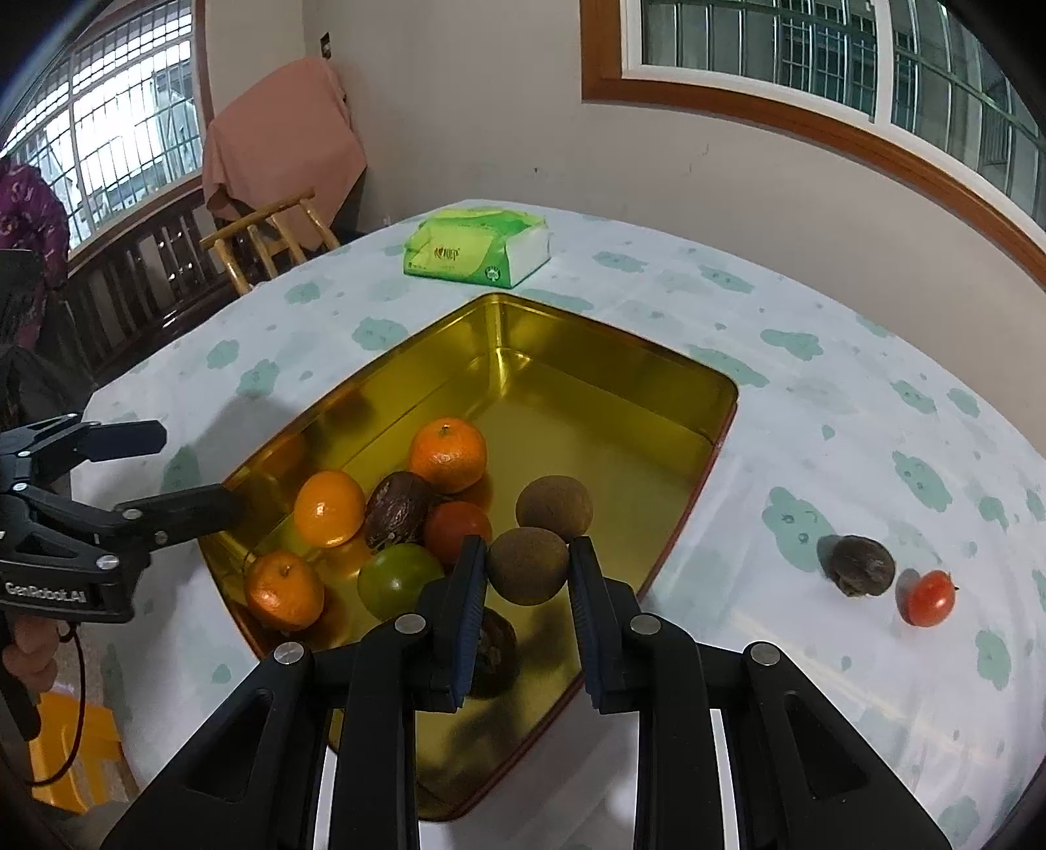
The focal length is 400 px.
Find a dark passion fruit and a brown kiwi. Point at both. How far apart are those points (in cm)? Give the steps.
Dark passion fruit: pixel (859, 566), depth ≈ 13.6 cm
Brown kiwi: pixel (554, 509), depth ≈ 12.4 cm
Gap across the image ≈ 15.6 cm
Depth gap = 13.6 − 12.4 = 1.2 cm
Straight-line distance = √(gap across the image² + depth gap²) = √(15.6² + 1.2²) = 15.6 cm
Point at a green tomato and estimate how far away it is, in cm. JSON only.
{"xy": [397, 580], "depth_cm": 14.4}
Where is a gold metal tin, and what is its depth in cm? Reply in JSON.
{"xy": [588, 367], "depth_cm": 25.3}
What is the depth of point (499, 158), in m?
1.128
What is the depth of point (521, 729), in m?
0.131
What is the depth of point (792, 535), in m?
0.180
